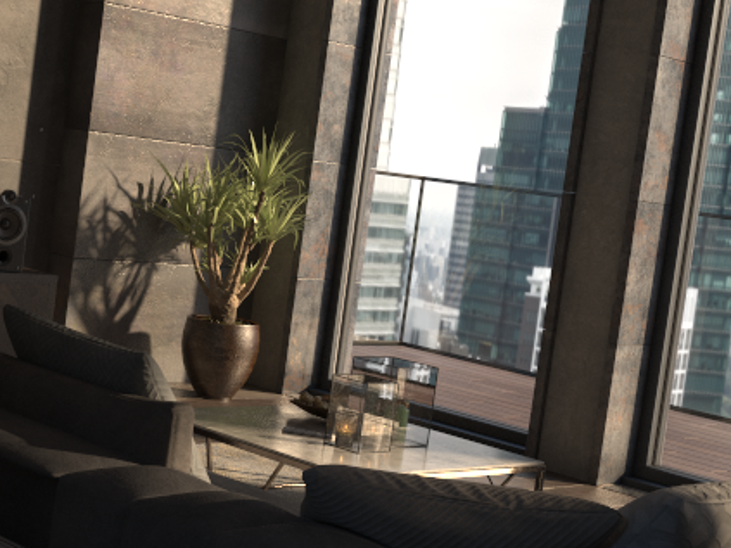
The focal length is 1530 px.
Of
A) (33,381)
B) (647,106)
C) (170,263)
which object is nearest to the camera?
(33,381)

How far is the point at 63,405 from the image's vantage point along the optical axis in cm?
305

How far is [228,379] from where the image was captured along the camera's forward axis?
23.8 ft

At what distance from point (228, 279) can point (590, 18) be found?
210 cm

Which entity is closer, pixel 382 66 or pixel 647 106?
pixel 647 106

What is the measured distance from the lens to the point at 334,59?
7704mm

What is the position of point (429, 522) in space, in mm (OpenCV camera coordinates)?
(101, 400, 2474)

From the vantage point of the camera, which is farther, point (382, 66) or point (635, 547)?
point (382, 66)

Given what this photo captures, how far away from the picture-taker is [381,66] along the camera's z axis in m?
7.81

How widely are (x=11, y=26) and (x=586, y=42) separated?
2.58 meters

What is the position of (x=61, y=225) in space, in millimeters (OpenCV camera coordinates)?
(-1447, -230, 7172)

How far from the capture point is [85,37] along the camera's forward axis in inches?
280

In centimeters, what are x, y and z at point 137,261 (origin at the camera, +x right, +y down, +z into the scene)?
(-111, -6, 739)

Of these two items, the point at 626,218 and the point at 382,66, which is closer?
the point at 626,218

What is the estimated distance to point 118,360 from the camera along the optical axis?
3037 millimetres

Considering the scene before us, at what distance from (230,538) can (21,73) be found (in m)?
4.95

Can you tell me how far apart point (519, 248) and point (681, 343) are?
0.95m

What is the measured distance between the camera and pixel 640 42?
21.2 ft

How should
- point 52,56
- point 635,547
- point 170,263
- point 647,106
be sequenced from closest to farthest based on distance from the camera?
point 635,547 < point 647,106 < point 52,56 < point 170,263

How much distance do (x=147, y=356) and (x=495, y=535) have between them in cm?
85

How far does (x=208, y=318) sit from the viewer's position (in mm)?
7398

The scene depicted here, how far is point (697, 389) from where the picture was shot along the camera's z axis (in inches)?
257

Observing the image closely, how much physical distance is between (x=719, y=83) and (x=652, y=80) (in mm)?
326
